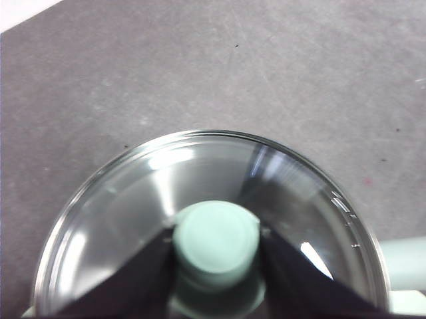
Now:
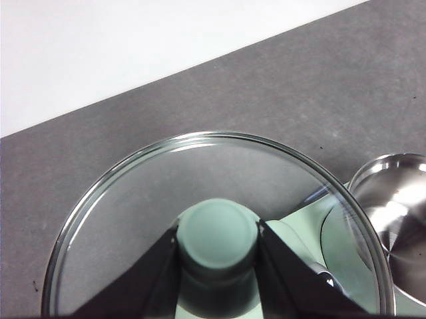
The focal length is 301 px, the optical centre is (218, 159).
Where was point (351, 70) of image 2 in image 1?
[156, 29]
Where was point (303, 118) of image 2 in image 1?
[96, 111]
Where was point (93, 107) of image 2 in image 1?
out of view
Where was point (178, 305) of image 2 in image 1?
moved
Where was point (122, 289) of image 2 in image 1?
on the gripper
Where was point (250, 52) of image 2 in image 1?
[15, 37]
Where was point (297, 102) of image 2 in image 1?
[86, 89]
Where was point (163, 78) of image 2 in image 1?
out of view
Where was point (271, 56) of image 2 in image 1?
[46, 34]
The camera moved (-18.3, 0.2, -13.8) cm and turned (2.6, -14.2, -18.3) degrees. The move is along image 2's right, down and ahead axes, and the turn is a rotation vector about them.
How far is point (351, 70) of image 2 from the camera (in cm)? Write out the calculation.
Match in image 1: (156, 29)
Lens distortion: small
Without the rotation = (156, 29) rotated by (-2.6, 14.2, 18.3) degrees = (271, 44)
Shift in x = 271 - 351 = -80 px
Pixels from centre = 271 - 218 = 53 px
Depth = (focal length * move right - pixels from centre * move ahead) / shift = (301 * (-18.3) - 53 * (-13.8)) / (-80) = (-5508.3 - (-731.4)) / (-80) = -4776.9 / (-80) = 59.7 cm
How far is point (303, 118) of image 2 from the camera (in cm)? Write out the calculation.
Match in image 1: (96, 111)
Lens distortion: small
Without the rotation = (96, 111) rotated by (-2.6, 14.2, 18.3) degrees = (193, 105)
Shift in x = 193 - 303 = -110 px
Pixels from centre = 193 - 218 = -25 px
Depth = (focal length * move right - pixels from centre * move ahead) / shift = (301 * (-18.3) - (-25) * (-13.8)) / (-110) = (-5508.3 - 345) / (-110) = -5853.3 / (-110) = 53.2 cm
